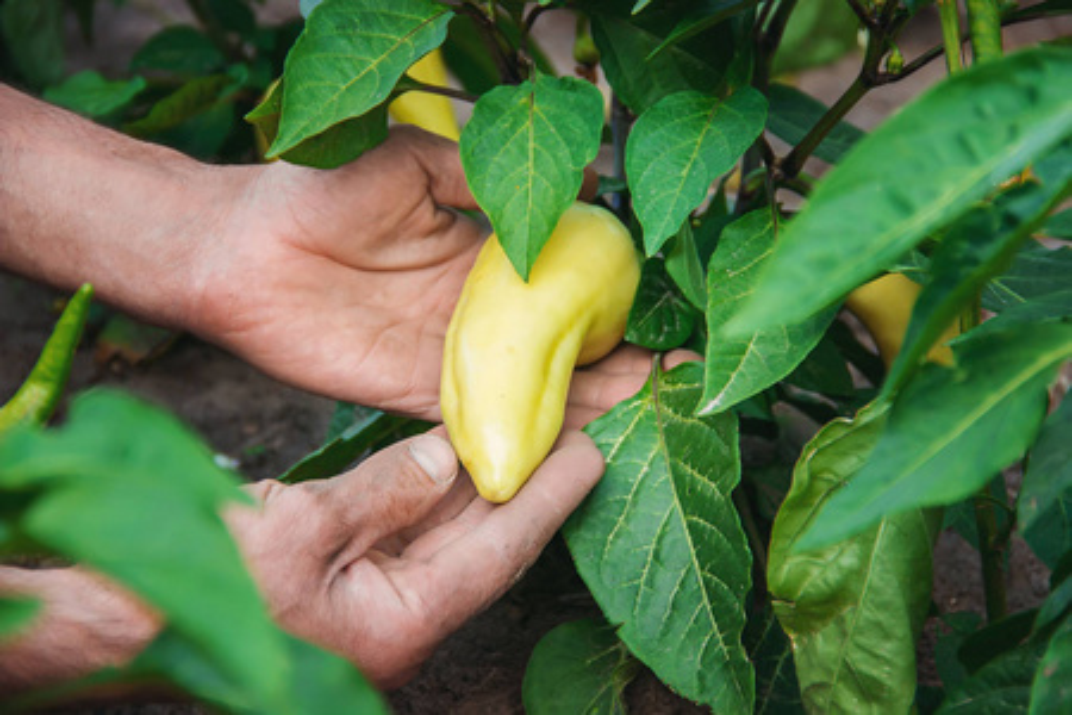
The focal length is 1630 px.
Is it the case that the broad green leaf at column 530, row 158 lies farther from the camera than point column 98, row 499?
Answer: yes
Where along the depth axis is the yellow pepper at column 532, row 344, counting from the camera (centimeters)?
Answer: Its depth is about 59.8 cm.
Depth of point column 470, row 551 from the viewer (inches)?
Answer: Roughly 22.9 in from the viewpoint.
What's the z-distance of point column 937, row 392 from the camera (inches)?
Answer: It's roughly 18.2 in from the lens.
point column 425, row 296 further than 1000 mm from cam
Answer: no
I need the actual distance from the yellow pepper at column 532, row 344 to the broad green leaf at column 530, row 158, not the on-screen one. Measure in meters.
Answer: I'd say 0.068 m.
